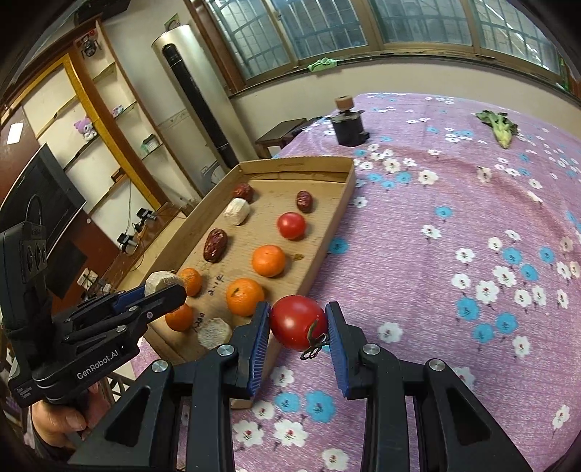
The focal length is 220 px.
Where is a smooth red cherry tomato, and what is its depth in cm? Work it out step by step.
Position in the image: (291, 225)
Endpoints: (288, 212), (295, 239)
Size in the image = √((295 − 288)² + (239 − 212)²) = 28 px
Real size ≈ 3.0 cm
Distance from the camera = focal length × real size / size in the image = 220 × 3.0 / 28 = 23.6 cm
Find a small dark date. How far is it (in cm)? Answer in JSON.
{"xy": [216, 240], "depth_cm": 26.1}
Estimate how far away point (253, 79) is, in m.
1.540
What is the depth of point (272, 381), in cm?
16.2
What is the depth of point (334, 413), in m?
0.130
